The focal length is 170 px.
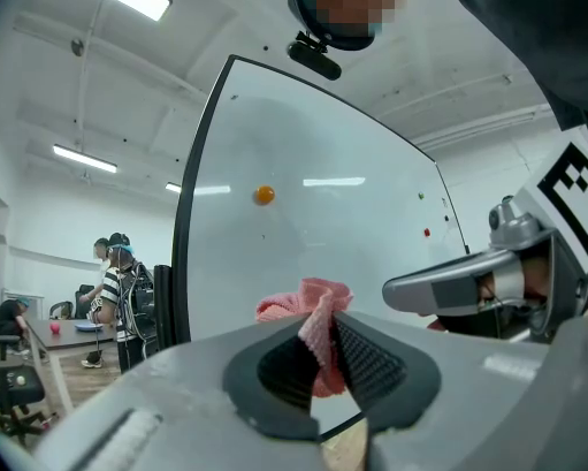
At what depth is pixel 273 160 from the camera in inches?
11.88

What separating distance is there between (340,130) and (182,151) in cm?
334.0

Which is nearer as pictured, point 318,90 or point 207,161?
point 207,161

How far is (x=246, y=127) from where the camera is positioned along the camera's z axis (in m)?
0.295

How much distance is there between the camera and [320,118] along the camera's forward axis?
1.328 ft

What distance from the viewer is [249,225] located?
0.255 meters

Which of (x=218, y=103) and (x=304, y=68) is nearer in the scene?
(x=218, y=103)

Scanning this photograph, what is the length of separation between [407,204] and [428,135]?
2295 mm

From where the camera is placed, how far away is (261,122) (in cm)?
31.3

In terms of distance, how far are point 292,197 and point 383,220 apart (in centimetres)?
25.0

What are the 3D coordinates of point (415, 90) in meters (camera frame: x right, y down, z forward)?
(1.921, -2.383, 1.843)

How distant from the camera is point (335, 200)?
34.3 centimetres

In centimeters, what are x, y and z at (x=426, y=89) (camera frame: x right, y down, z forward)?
(209.3, -240.7, 176.2)

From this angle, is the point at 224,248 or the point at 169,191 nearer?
the point at 224,248

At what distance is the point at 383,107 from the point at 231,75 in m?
3.172

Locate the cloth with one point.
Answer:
[307,310]

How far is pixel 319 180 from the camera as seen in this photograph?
33.9 cm

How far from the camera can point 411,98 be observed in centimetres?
200.2
